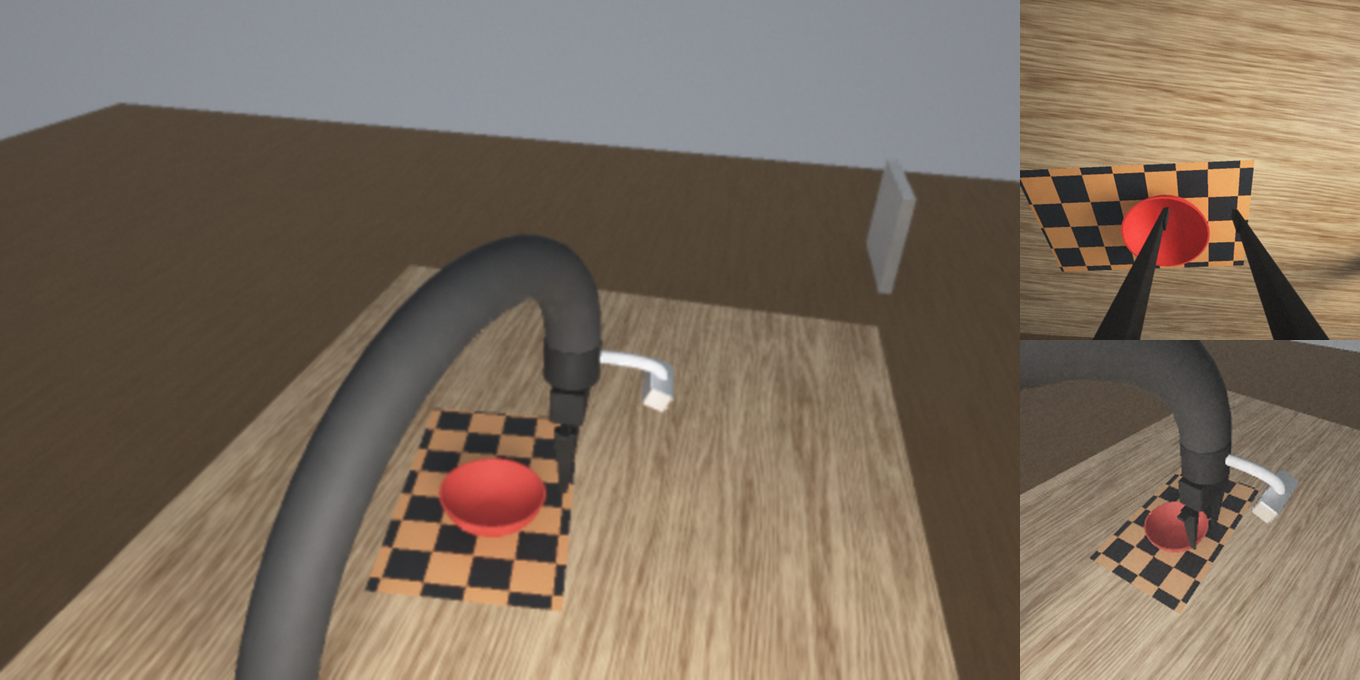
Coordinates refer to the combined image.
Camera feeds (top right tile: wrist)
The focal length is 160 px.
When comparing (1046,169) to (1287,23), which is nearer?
(1287,23)

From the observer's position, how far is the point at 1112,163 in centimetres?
25.8

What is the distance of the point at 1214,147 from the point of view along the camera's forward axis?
0.814ft

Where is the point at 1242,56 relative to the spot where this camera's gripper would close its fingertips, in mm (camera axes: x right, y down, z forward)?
(59, -183, 61)

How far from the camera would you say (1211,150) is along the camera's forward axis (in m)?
0.250

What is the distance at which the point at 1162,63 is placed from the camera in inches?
8.18

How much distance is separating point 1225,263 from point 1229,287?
3.14 inches

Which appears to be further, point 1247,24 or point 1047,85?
point 1047,85

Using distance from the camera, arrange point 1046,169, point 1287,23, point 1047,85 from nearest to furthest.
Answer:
point 1287,23 < point 1047,85 < point 1046,169

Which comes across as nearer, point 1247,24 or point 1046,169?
point 1247,24

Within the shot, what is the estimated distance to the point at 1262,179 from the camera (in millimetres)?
268

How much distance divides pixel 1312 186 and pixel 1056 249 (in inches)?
19.73

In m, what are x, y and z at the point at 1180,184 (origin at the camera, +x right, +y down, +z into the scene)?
(-0.017, 0.025, 0.272)

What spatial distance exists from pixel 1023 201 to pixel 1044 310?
0.321 metres

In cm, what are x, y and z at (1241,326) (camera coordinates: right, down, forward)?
(13.7, 41.4, 42.4)

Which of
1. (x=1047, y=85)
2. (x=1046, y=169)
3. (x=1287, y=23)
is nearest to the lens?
(x=1287, y=23)

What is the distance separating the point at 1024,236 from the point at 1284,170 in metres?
0.498

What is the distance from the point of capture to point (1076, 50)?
20.3cm

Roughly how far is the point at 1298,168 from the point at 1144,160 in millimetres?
250

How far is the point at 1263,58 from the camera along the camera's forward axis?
0.676ft

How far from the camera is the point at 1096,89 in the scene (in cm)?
21.9

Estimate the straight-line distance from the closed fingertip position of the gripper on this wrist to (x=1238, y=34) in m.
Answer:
0.217

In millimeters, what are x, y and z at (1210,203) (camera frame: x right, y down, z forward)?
(36, 60, 285)

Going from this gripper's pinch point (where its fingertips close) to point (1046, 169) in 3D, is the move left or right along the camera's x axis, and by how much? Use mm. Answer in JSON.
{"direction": "left", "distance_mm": 243}

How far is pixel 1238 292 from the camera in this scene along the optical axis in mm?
374

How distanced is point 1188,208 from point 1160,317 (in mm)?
343
